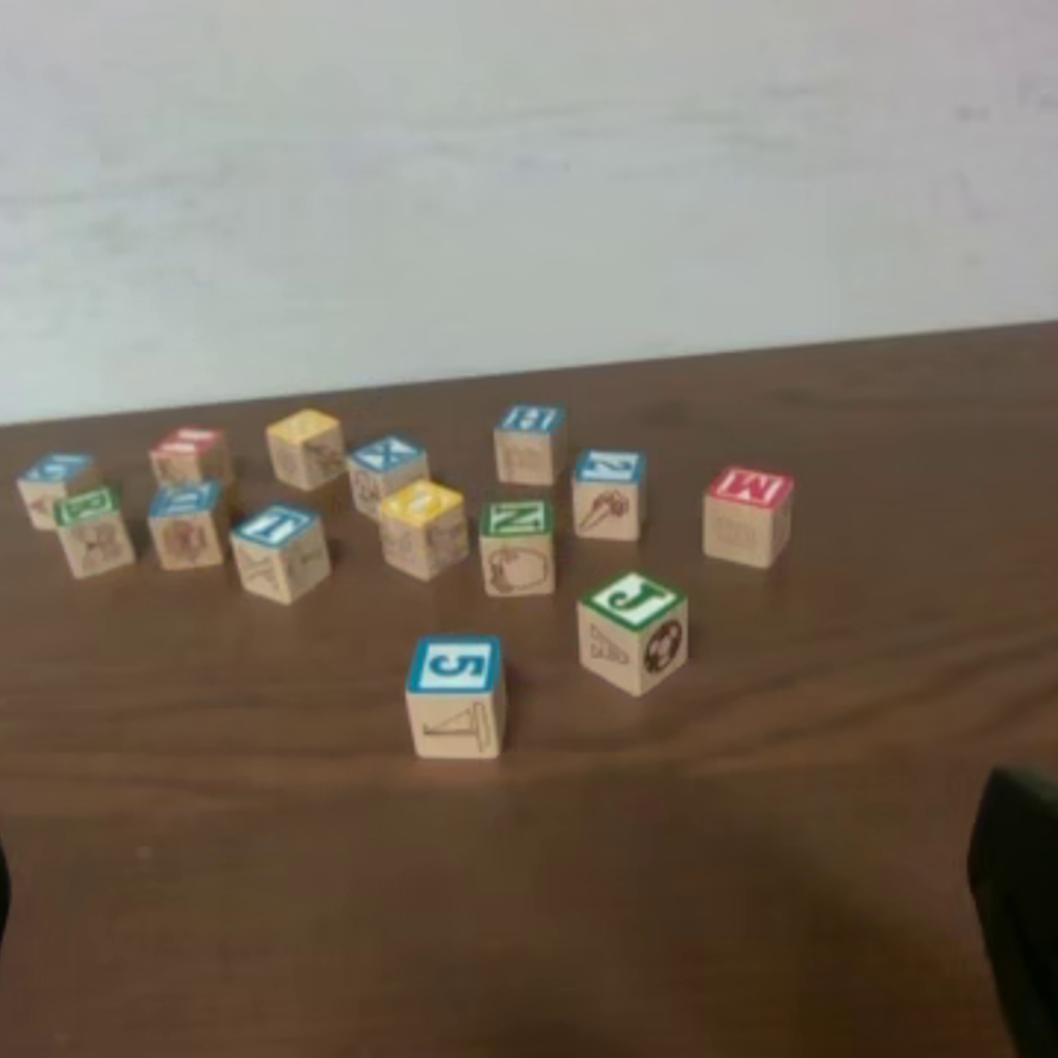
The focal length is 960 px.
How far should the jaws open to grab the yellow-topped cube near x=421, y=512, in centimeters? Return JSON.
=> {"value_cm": 3.7}
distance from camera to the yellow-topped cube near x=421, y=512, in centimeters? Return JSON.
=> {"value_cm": 42.3}
